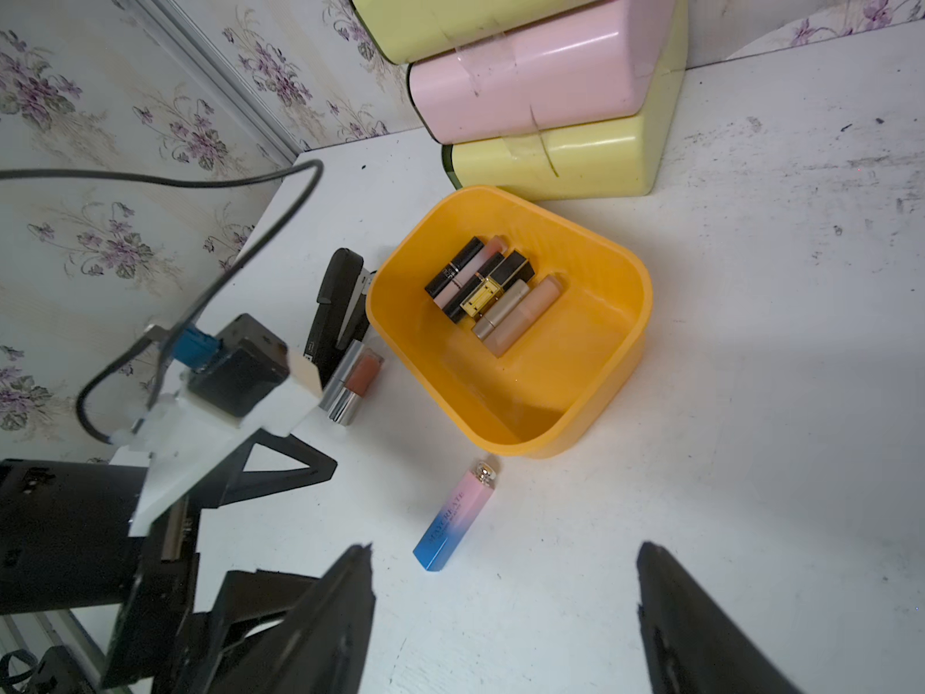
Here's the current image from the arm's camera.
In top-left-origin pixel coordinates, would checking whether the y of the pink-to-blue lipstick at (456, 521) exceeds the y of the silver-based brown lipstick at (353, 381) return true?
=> yes
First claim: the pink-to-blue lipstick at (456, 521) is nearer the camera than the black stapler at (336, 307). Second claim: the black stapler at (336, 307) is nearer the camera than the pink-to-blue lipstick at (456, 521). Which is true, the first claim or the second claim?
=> the first claim
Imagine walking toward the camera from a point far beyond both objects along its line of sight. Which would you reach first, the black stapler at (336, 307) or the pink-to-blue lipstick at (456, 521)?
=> the black stapler
